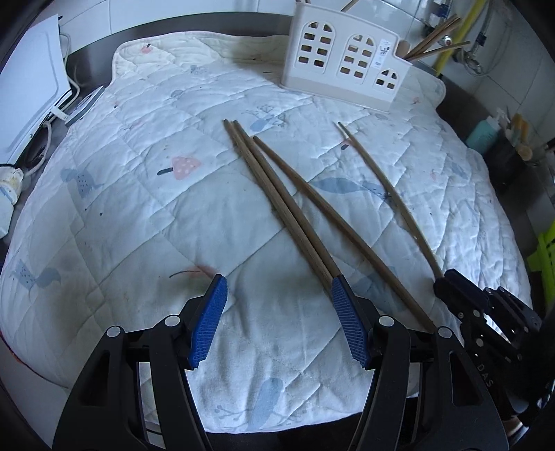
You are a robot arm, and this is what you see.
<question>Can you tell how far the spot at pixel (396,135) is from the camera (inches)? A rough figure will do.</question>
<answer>Measured from the camera, the spot at pixel (396,135) is 10 inches away.</answer>
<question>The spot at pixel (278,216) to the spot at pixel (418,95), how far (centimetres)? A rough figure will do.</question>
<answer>The spot at pixel (278,216) and the spot at pixel (418,95) are 52 centimetres apart.</answer>
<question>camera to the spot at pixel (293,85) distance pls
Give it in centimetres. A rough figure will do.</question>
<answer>Along the camera's viewing axis, the spot at pixel (293,85) is 27 centimetres out.</answer>
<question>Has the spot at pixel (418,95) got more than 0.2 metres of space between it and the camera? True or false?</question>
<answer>True</answer>
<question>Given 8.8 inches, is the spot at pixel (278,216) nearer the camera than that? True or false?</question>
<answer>True</answer>
